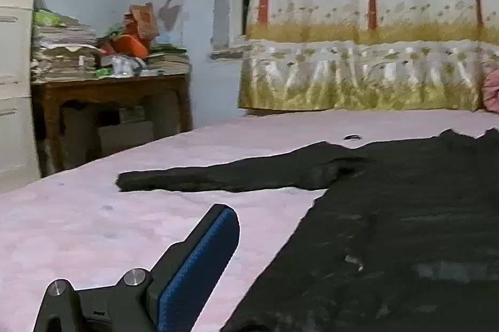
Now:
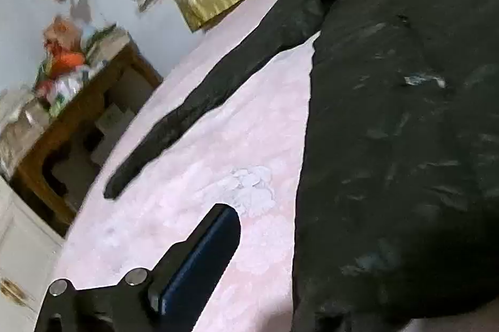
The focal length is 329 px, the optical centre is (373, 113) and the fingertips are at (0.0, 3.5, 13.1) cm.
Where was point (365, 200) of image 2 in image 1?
[287, 295]
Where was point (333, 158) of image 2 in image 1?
[284, 270]
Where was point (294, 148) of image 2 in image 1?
[266, 253]
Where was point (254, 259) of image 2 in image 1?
[221, 291]
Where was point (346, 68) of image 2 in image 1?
[322, 230]
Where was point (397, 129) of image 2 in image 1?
[323, 277]
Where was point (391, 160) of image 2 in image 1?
[309, 288]
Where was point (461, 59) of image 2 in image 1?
[376, 262]
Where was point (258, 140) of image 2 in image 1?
[246, 235]
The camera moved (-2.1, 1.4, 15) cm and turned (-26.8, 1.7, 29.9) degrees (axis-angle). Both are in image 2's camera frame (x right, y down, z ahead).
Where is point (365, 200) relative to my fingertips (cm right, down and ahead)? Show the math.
In image 1: (287, 295)
Lens distortion: too large to triangulate
Depth by eye ≈ 12.7 cm
Right of the camera = (x - centre x) × depth / focal length = (365 - 373) × 12.7 / 329 = -0.3 cm
Down from the camera = (y - centre y) × depth / focal length = (200 - 113) × 12.7 / 329 = 3.4 cm
Offset = (right, down, depth) - fingertips = (-0.3, 3.4, 12.7) - (0.0, 3.5, 13.1) = (-0.3, -0.1, -0.4) cm
Between the fingers? yes
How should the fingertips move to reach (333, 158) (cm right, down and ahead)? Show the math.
In image 1: (284, 270)
Lens distortion: too large to triangulate
Depth by eye ≈ 16.6 cm
Right of the camera = (x - centre x) × depth / focal length = (333 - 373) × 16.6 / 329 = -2.0 cm
Down from the camera = (y - centre y) × depth / focal length = (158 - 113) × 16.6 / 329 = 2.3 cm
Offset = (right, down, depth) - fingertips = (-2.0, 2.3, 16.6) - (0.0, 3.5, 13.1) = (-2.0, -1.2, 3.5) cm
Between the fingers? no
